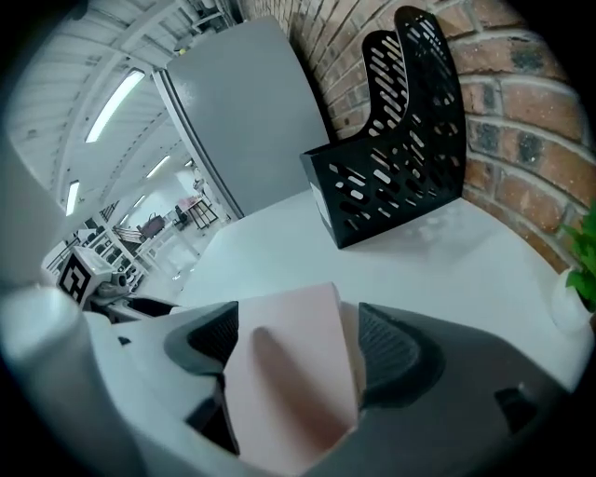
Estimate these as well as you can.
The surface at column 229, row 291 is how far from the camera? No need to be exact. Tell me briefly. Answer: The estimated depth of the surface at column 229, row 291 from the camera is 22 cm.
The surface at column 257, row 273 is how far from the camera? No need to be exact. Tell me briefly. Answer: The estimated depth of the surface at column 257, row 273 from the camera is 22 cm.
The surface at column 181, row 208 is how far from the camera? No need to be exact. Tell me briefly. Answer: The estimated depth of the surface at column 181, row 208 from the camera is 316 cm.
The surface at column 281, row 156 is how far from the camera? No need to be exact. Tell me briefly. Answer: The estimated depth of the surface at column 281, row 156 from the camera is 52 cm.
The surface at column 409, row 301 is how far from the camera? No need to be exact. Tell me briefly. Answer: The estimated depth of the surface at column 409, row 301 from the camera is 11 cm.
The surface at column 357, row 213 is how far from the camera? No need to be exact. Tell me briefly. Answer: The estimated depth of the surface at column 357, row 213 from the camera is 16 cm.
